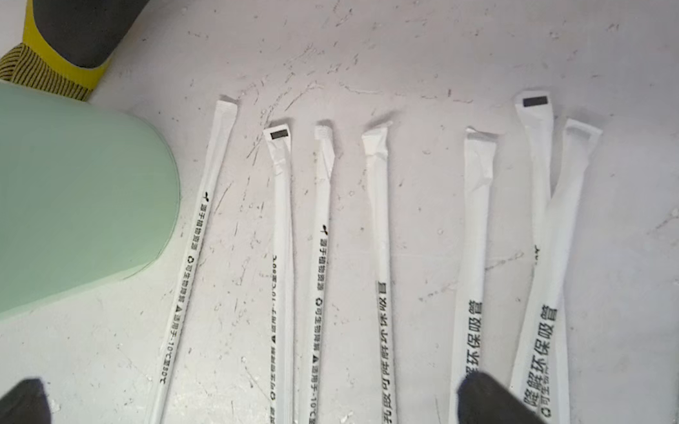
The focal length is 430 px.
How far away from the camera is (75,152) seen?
6.59 inches

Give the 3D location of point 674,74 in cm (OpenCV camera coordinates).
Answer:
(15.2, -6.2, 23.3)

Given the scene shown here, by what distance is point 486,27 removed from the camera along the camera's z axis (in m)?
0.239

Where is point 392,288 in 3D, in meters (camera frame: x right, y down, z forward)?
(0.025, 0.036, 0.250)

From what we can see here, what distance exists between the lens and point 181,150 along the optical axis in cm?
25.9

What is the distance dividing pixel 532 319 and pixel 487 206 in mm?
52

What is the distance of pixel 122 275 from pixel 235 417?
10.2 cm

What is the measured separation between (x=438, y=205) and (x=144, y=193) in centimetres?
15.7

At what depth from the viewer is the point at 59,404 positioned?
0.276 meters

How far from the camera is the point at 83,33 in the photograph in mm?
244

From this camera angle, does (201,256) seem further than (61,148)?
Yes

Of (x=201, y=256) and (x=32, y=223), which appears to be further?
(x=201, y=256)

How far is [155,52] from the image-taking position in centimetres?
25.8

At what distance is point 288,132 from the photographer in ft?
0.817

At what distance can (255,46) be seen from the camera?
25.2cm

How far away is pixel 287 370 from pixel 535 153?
16.7cm

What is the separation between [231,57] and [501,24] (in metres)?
0.149

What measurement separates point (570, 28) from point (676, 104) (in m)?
0.055

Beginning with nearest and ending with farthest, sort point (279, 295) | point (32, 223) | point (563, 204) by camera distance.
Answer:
point (32, 223) < point (563, 204) < point (279, 295)

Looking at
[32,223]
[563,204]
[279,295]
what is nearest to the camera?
[32,223]

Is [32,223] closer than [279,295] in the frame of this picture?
Yes

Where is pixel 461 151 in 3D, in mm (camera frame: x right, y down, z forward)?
(61, -31, 243)

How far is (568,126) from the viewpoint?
229mm
